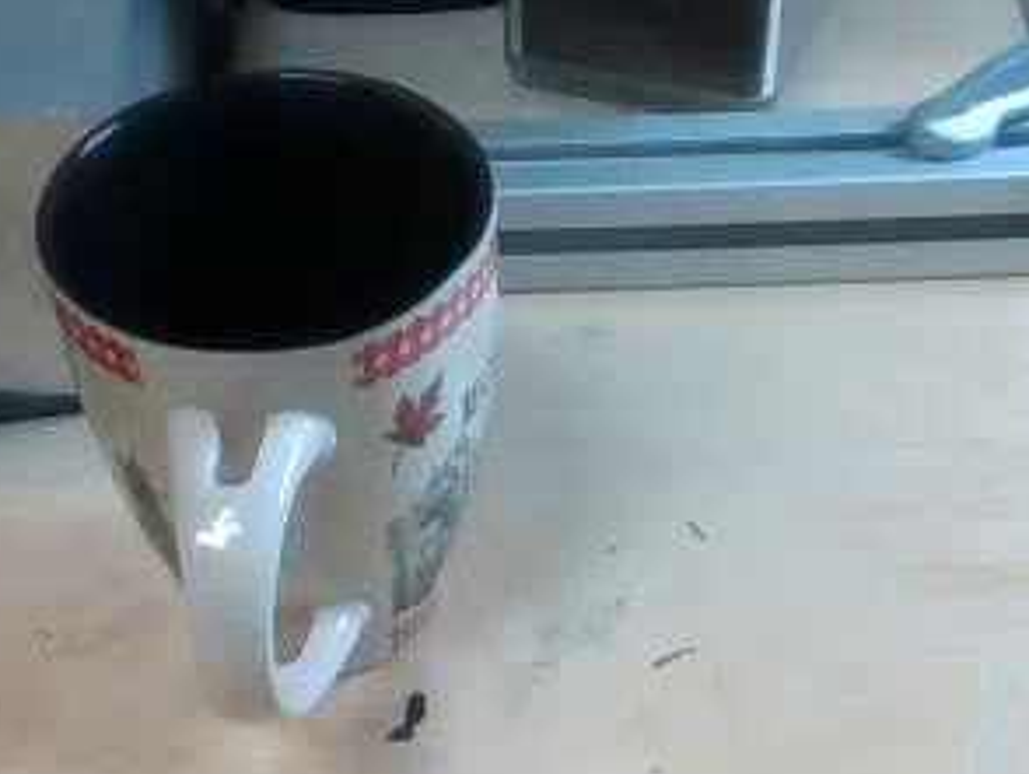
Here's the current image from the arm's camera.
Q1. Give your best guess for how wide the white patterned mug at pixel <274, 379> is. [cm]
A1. roughly 8 centimeters

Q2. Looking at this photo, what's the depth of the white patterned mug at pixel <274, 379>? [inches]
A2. Close to 14 inches.

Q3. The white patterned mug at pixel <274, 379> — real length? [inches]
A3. It comes to about 5 inches.

